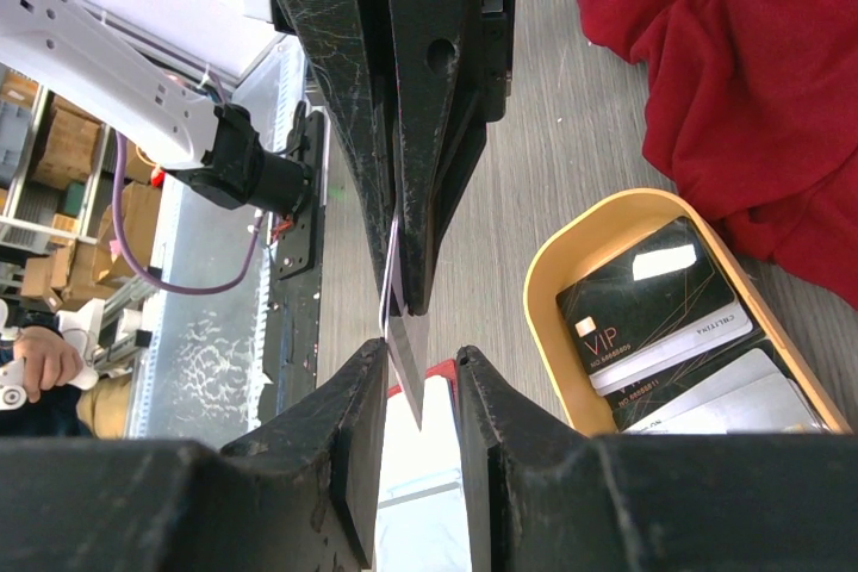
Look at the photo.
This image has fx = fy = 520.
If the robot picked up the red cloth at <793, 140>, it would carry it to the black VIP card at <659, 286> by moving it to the left in the frame.
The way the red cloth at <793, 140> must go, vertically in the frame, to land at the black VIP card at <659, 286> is down.
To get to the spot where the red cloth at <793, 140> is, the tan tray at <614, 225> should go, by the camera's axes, 0.069 m to the right, 0.035 m up and 0.045 m back.
